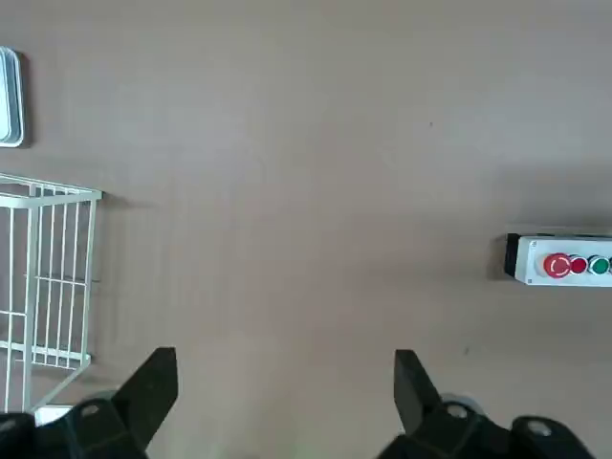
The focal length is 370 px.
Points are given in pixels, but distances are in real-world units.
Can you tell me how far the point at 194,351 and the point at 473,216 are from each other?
0.535 metres

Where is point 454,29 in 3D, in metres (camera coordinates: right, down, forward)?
(0.227, -0.317, 0.567)

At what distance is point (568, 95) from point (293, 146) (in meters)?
0.444

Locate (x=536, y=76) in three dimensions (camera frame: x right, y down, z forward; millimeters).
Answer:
(360, -250, 577)

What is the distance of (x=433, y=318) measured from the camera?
644 millimetres

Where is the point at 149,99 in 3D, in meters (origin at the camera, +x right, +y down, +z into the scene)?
(-0.252, -0.215, 0.588)

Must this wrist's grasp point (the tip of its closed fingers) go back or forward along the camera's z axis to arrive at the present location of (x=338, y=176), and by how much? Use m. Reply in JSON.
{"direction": "forward", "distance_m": 0.450}

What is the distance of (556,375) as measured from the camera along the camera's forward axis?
0.660 metres

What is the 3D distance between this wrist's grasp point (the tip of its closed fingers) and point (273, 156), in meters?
0.481

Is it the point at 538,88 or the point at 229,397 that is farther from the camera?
the point at 229,397

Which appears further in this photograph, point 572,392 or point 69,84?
point 572,392

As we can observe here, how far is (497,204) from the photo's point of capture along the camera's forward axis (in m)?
0.611

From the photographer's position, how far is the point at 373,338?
65.1 cm

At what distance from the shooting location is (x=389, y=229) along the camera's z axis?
619 mm

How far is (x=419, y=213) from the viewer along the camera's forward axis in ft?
2.016

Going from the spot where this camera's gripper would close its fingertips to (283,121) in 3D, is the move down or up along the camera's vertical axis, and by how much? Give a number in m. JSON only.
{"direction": "up", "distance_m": 0.231}

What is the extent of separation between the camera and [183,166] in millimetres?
605

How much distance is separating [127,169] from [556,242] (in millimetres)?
680

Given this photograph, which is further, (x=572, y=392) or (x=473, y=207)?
(x=572, y=392)

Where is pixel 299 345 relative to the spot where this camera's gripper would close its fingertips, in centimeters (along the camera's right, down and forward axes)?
(-0.6, 14.5, 49.9)

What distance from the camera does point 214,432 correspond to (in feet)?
2.247

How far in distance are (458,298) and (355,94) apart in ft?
1.262

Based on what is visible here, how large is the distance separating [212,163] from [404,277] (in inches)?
14.71

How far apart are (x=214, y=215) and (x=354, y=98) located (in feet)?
0.969

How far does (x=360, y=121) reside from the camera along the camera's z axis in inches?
23.26
